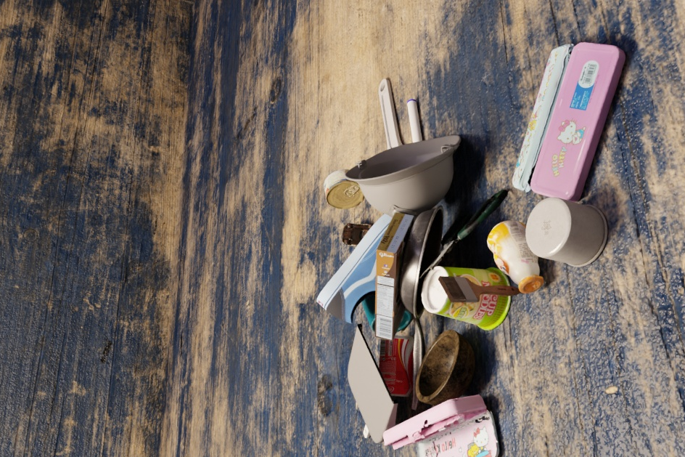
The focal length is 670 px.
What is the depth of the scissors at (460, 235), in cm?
101.6
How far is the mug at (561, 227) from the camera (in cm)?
88.6
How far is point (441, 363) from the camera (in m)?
1.01
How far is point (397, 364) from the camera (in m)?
1.15
